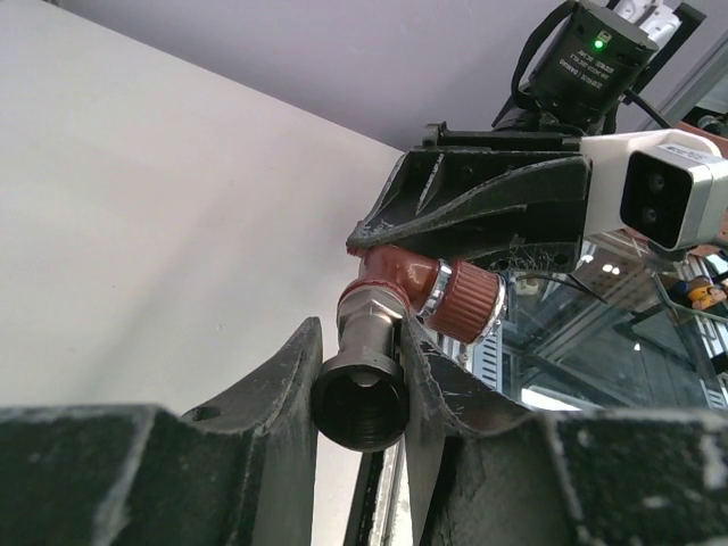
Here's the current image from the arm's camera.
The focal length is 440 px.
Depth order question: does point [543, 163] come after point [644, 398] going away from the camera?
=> No
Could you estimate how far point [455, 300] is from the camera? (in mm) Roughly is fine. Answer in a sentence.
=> Point [455, 300] sits 203 mm from the camera.
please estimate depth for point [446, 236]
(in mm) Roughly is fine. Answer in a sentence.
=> In this image, the depth of point [446, 236] is roughly 250 mm.
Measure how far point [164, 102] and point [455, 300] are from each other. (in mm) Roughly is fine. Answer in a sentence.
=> The Euclidean distance from point [164, 102] to point [455, 300] measures 626 mm.
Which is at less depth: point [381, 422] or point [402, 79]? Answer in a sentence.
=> When point [381, 422] and point [402, 79] are compared by distance to the camera, the closer is point [381, 422].
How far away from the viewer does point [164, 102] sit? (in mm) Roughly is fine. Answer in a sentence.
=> Along the camera's viewing axis, point [164, 102] is 654 mm out.
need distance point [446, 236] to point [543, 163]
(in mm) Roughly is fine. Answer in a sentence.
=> The distance of point [446, 236] from point [543, 163] is about 63 mm.
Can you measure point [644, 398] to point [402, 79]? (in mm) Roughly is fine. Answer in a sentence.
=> The distance from point [644, 398] to point [402, 79] is 615 mm.
